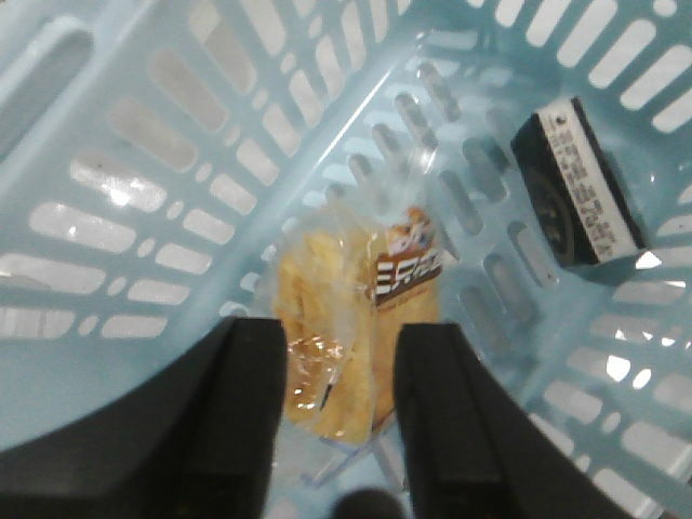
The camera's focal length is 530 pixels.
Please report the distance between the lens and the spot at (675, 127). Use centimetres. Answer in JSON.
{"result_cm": 25.9}
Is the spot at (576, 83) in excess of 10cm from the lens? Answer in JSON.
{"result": true}
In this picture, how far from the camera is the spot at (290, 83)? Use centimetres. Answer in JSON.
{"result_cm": 23.4}
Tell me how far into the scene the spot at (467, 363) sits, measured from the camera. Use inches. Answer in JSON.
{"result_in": 3.9}
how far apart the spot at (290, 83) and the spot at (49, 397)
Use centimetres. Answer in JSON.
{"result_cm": 15.6}
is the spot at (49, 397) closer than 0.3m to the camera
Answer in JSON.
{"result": true}
